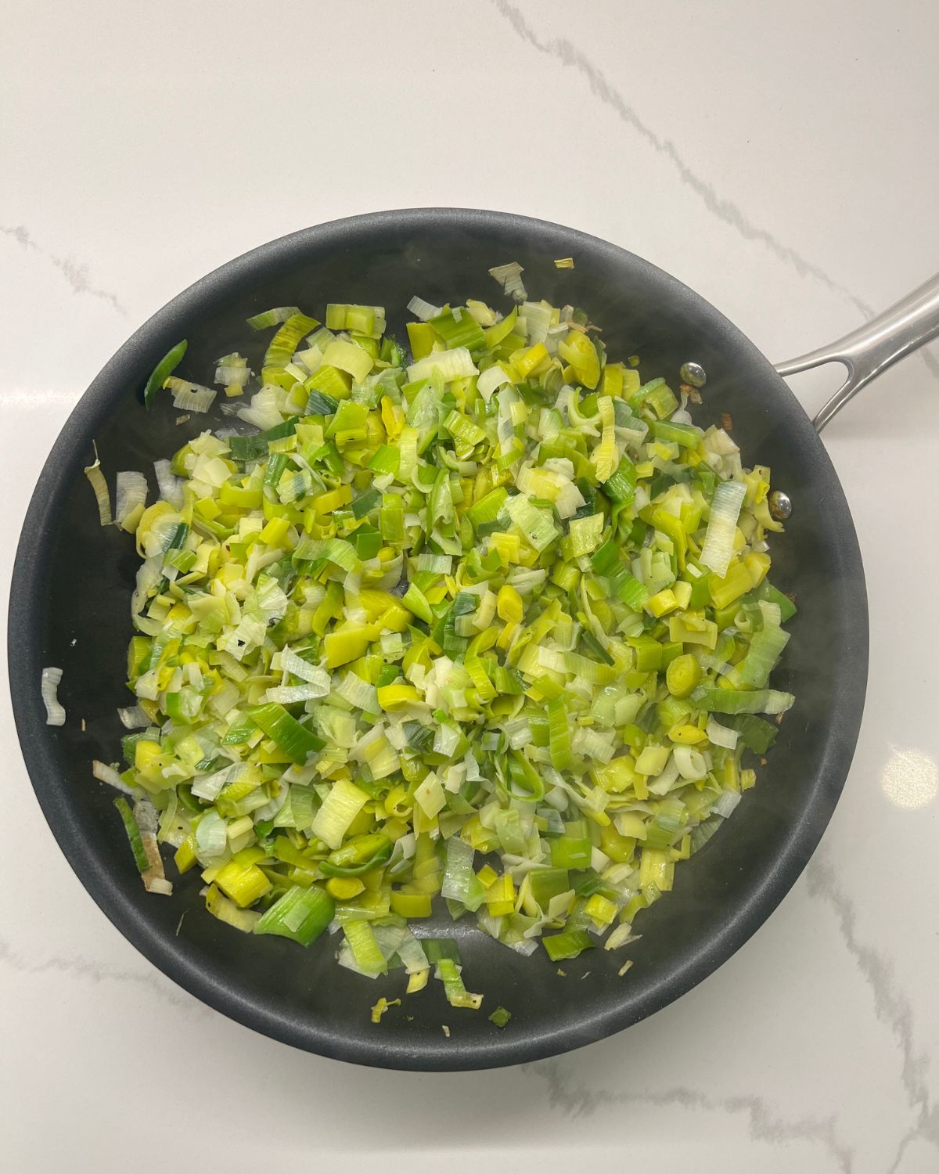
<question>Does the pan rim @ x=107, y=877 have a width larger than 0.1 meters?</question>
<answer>yep</answer>
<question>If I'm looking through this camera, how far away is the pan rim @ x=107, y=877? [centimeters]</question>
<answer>40.1 centimeters</answer>
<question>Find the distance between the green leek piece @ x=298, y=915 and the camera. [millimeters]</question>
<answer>425 millimeters</answer>
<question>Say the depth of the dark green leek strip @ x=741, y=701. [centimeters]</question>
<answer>43.5 centimeters</answer>
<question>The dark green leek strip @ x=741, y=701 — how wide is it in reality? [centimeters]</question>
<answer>0.8 centimeters</answer>
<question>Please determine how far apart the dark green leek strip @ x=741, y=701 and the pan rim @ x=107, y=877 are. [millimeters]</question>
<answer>227 millimeters</answer>
